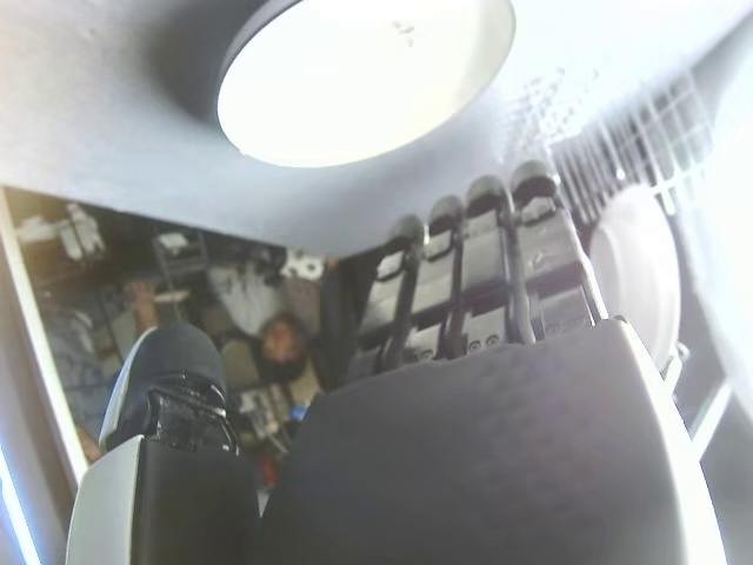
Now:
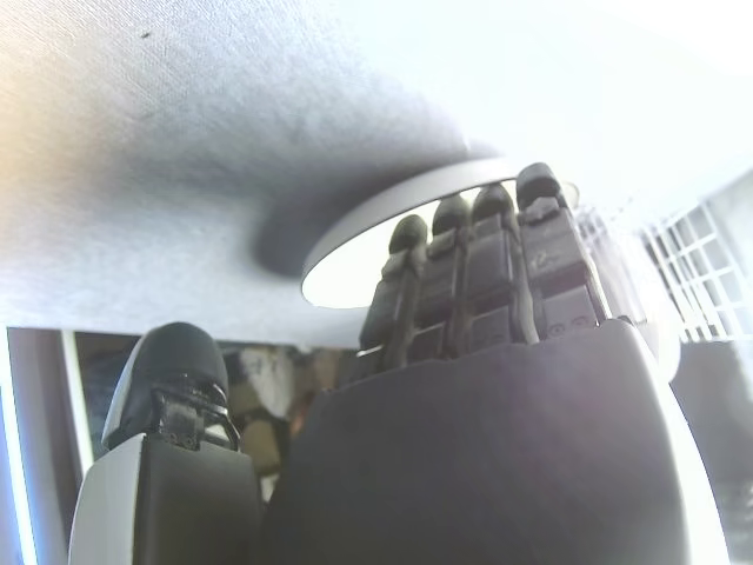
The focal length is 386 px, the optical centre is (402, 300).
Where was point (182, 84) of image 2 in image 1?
out of view
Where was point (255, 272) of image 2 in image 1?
[174, 112]
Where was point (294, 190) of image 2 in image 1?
out of view
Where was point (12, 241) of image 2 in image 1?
out of view
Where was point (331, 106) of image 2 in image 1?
out of view
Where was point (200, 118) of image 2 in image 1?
out of view
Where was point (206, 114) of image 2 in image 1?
out of view
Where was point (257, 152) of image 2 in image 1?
out of view
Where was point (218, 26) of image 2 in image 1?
out of view
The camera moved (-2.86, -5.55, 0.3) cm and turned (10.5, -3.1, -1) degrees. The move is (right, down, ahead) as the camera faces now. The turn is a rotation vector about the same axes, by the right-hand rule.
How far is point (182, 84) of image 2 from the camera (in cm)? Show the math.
Same point in image 1: out of view, so can't triangulate
Depth by eye ≈ 11.5 cm
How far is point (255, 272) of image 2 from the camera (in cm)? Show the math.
Same point in image 1: (174, 112)
Lens distortion: small
Without the rotation = (174, 112) rotated by (-10.5, 3.1, 1) degrees = (218, 194)
Shift in y = 194 - 272 = -78 px
Pixels from centre = 194 - 300 = -106 px
Depth = (focal length · move down - pixels from centre · move ahead) / shift = (386 · (-5.55) - (-106) · 0.3) / (-78) = (-2142.3 - (-31.8)) / (-78) = -2110.5 / (-78) = 27.1 cm
